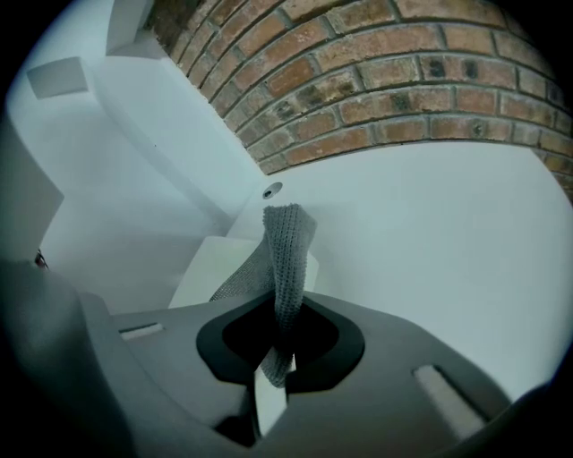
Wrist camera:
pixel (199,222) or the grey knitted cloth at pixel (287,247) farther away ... pixel (199,222)
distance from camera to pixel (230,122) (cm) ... 31.7
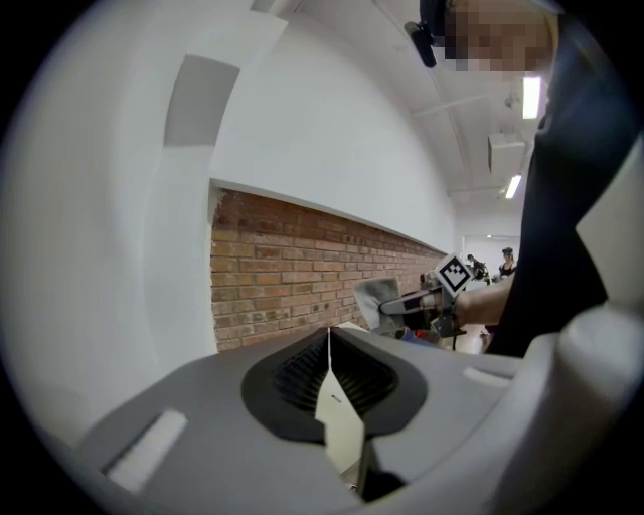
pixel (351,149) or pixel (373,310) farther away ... pixel (351,149)
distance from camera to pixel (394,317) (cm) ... 26.5
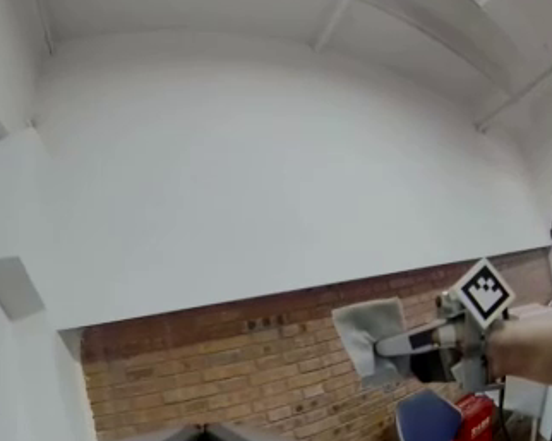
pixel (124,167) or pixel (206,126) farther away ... pixel (206,126)
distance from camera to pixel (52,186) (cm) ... 79.2
